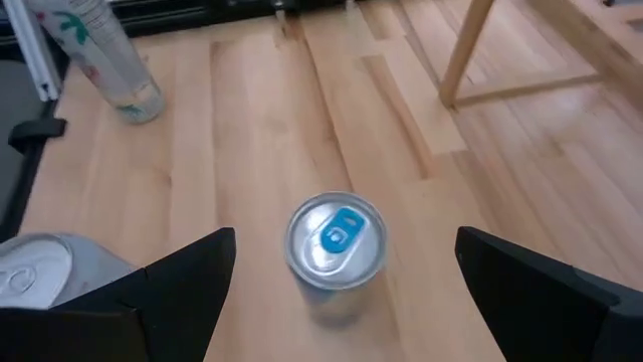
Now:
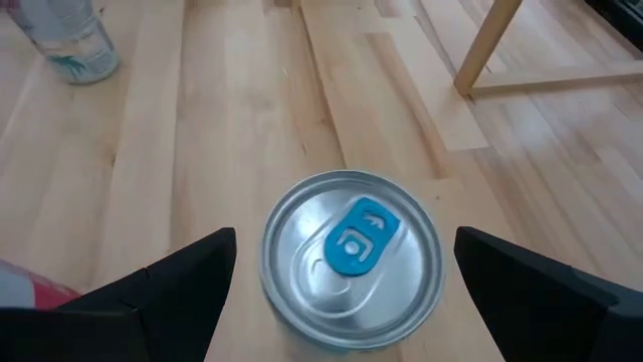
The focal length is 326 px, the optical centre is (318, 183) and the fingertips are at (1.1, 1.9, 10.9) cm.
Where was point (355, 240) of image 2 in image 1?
[338, 233]
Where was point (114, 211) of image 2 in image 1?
[174, 221]
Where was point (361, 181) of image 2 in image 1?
[343, 198]
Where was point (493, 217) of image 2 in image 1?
[469, 208]
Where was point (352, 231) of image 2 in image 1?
[336, 228]
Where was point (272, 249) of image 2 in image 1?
[291, 239]
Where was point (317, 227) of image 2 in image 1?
[316, 226]
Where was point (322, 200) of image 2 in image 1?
[320, 210]
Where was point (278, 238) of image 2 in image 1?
[294, 233]
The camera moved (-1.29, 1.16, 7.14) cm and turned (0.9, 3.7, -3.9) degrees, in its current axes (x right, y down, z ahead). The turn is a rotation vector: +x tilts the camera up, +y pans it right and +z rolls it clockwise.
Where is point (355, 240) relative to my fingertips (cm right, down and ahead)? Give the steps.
In image 1: (338, 233)
Lens distortion: small
Without the rotation = (338, 233) rotated by (-0.9, -3.7, 3.9) degrees = (313, 239)
Shift in x = 313 - 355 = -42 px
Pixels from centre = 313 - 318 = -5 px
Depth = (focal length * move right - pixels from centre * move ahead) / shift = (326 * (-1.29) - (-5) * 7.14) / (-42) = (-420.54 - (-35.7)) / (-42) = -384.84 / (-42) = 9.2 cm
Right of the camera = (x - centre x) * depth / focal length = (355 - 318) * 9.2 / 326 = 1.0 cm
Down from the camera = (y - centre y) * depth / focal length = (240 - 183) * 9.2 / 326 = 1.6 cm
From the fingertips = (right, down, depth) - fingertips = (1.0, 1.6, 9.2) - (1.1, 1.9, 10.9) = (-0.1, -0.3, -1.7) cm
Between the fingers? yes
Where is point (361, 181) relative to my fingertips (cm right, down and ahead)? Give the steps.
In image 1: (343, 198)
Lens distortion: small
Without the rotation = (343, 198) rotated by (-0.9, -3.7, 3.9) degrees = (321, 204)
Shift in x = 321 - 361 = -40 px
Pixels from centre = 321 - 318 = 3 px
Depth = (focal length * move right - pixels from centre * move ahead) / shift = (326 * (-1.29) - 3 * 7.14) / (-40) = (-420.54 - 21.42) / (-40) = -441.96 / (-40) = 11.0 cm
Right of the camera = (x - centre x) * depth / focal length = (361 - 318) * 11.0 / 326 = 1.5 cm
Down from the camera = (y - centre y) * depth / focal length = (181 - 183) * 11.0 / 326 = -0.1 cm
From the fingertips = (right, down, depth) - fingertips = (1.5, -0.1, 11.0) - (1.1, 1.9, 10.9) = (0.4, -2.0, 0.1) cm
Between the fingers? maybe
